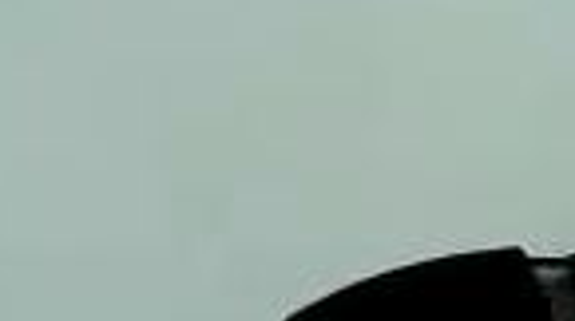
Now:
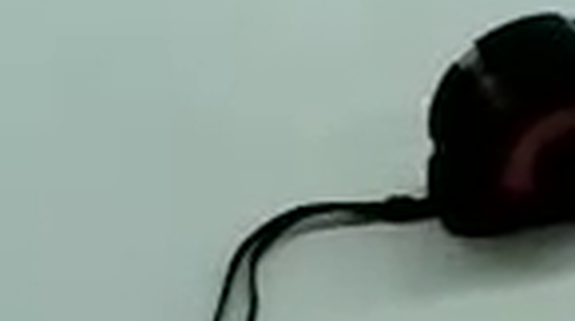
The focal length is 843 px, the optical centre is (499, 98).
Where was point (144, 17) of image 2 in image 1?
out of view
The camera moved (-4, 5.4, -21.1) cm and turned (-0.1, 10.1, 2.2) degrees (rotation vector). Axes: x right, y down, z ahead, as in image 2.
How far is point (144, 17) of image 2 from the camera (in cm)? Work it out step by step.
Match in image 1: out of view, so can't triangulate
Depth by eye ≈ 40.7 cm
